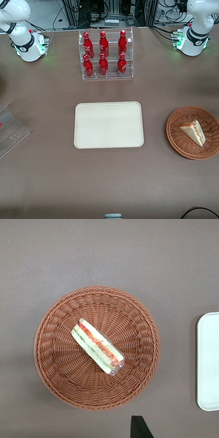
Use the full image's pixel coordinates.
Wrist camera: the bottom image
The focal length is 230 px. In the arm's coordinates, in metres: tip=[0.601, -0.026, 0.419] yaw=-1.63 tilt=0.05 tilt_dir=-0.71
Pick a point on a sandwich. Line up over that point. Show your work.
Sandwich: pixel (97, 346)
Going straight down, the gripper lands at: (71, 347)
Gap right in the picture ~ 0.054 m
Gap up in the picture ~ 0.012 m
Picture right, in the arm's axes = (cos(yaw), sin(yaw)) = (cos(-1.63), sin(-1.63)) = (-0.059, -0.998)
Picture up, in the arm's axes = (-sin(yaw), cos(yaw)) = (0.998, -0.059)
Move = gap right * picture right + gap up * picture up = 0.054 * (-0.059, -0.998) + 0.012 * (0.998, -0.059) = (0.009, -0.055) m
Target = tip + move = (0.601, -0.026) + (0.009, -0.055) = (0.610, -0.081) m
Distance to move = sqrt(0.009**2 + (-0.055)**2) = 0.056 m
Lined up before moving (within 0.02 m)? 0.056 >= 0.02, so no
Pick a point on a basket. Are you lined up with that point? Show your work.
Basket: pixel (64, 372)
Going straight down, the gripper lands at: (71, 347)
Gap right in the picture ~ -0.021 m
Gap up in the picture ~ -0.063 m
Picture right, in the arm's axes = (cos(yaw), sin(yaw)) = (cos(-1.63), sin(-1.63)) = (-0.059, -0.998)
Picture up, in the arm's axes = (-sin(yaw), cos(yaw)) = (0.998, -0.059)
Move = gap right * picture right + gap up * picture up = -0.021 * (-0.059, -0.998) + (-0.063) * (0.998, -0.059) = (-0.062, 0.025) m
Target = tip + move = (0.601, -0.026) + (-0.062, 0.025) = (0.539, -0.001) m
Distance to move = sqrt((-0.062)**2 + 0.025**2) = 0.067 m
Lined up (within 0.02 m)? 0.067 >= 0.02, so no
